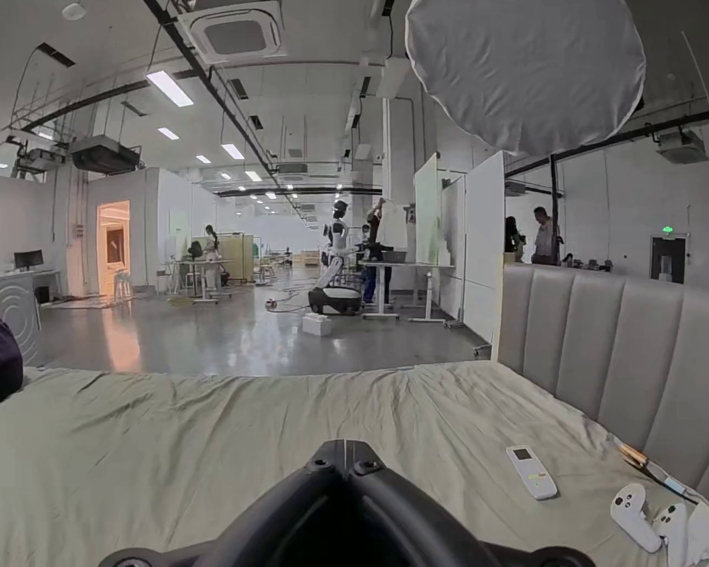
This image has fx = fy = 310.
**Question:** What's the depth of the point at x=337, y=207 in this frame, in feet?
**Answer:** 13.7 feet

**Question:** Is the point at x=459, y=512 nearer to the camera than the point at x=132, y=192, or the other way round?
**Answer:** the point at x=459, y=512

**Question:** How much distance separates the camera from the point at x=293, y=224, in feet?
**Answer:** 23.1 feet

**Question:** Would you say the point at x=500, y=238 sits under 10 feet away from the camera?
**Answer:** yes

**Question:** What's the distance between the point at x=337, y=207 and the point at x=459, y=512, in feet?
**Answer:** 13.3 feet

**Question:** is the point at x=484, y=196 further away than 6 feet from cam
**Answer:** yes

